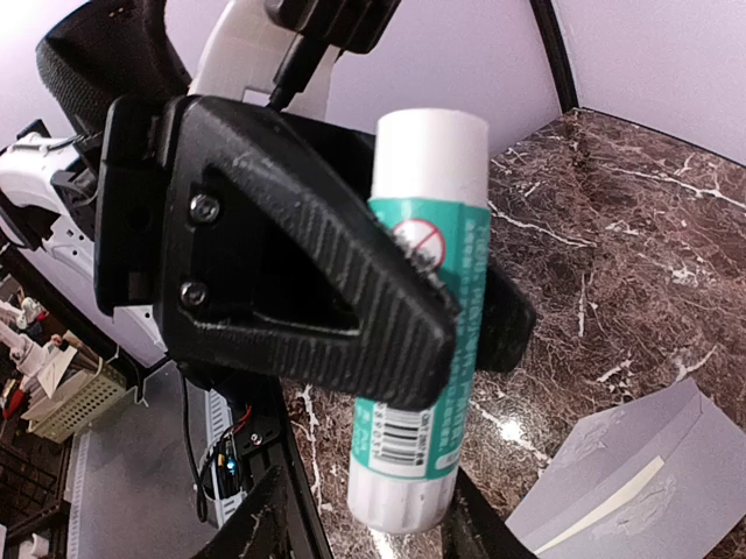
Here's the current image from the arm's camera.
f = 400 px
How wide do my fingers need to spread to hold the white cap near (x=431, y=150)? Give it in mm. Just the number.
21

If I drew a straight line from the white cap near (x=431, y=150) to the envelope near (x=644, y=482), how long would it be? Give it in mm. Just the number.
331

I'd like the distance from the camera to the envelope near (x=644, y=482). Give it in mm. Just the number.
237

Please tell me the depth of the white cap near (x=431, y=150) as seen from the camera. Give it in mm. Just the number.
64

